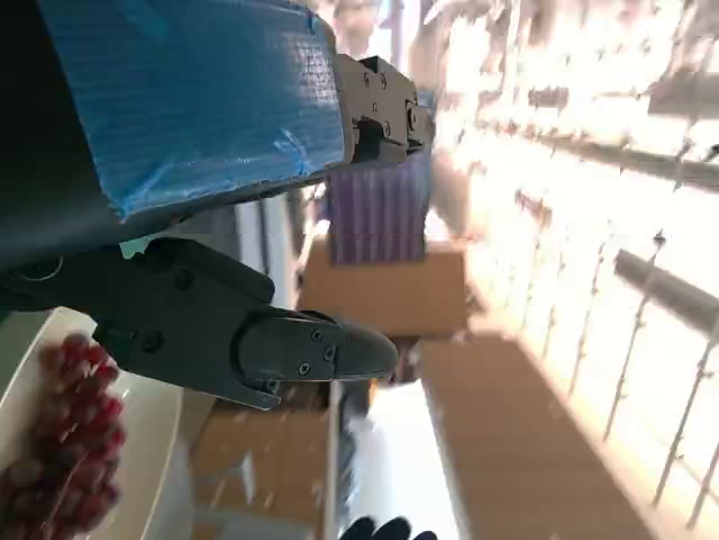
**Depth estimate for the grapes near (71, 433), please. Measure in meters. Just the number.**
0.3

**closest to cam between the point at (217, 428) and the point at (298, 227)?**
point at (298, 227)

**The point at (140, 385) or the point at (374, 243): which one is nearer the camera?**
point at (140, 385)

